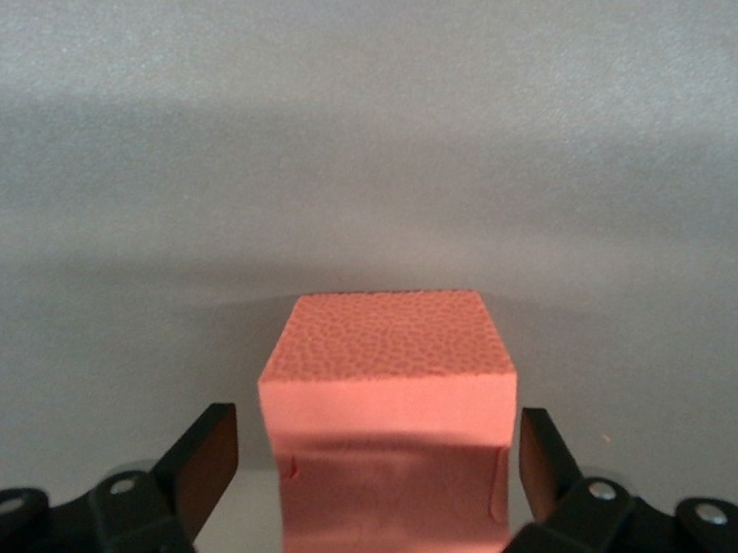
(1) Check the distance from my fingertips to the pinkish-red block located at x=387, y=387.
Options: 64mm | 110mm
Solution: 64mm
